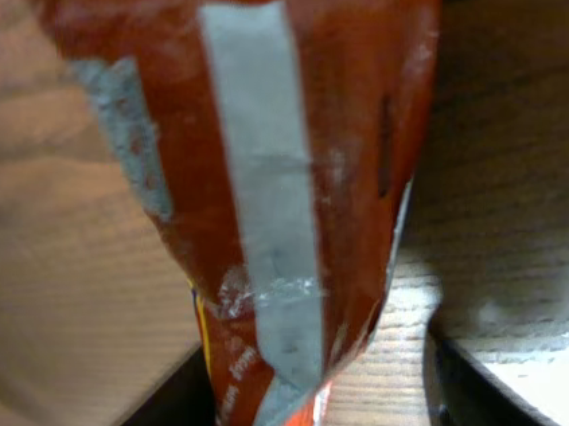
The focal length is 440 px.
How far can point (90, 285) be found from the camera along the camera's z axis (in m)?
0.135

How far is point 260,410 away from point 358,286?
25mm

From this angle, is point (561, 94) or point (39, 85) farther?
point (39, 85)

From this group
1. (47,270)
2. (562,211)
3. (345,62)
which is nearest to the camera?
(345,62)

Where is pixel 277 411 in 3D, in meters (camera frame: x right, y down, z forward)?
(-0.001, 0.031, 0.067)

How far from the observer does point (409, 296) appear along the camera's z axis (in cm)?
9.2

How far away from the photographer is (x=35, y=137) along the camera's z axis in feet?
0.371

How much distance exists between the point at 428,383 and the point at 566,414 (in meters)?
0.042

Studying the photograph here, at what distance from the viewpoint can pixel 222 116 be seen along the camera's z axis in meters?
0.049

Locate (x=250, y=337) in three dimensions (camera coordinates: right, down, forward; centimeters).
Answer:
(-0.5, 1.8, 6.2)

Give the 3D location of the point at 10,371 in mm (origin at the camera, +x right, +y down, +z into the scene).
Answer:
(-115, 67, 188)

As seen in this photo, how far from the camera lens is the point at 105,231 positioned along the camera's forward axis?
121 millimetres

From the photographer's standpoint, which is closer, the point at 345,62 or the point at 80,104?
the point at 345,62

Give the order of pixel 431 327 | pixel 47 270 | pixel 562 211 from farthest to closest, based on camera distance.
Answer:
pixel 47 270 → pixel 431 327 → pixel 562 211

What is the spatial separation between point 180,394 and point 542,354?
72 mm

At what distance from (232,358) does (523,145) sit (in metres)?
0.057

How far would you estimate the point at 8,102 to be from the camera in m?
0.111

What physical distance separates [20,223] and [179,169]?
0.345ft

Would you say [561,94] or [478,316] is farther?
[478,316]

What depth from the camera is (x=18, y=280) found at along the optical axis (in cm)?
15.0

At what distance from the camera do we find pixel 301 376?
0.064 metres

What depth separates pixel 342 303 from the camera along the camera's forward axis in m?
0.061
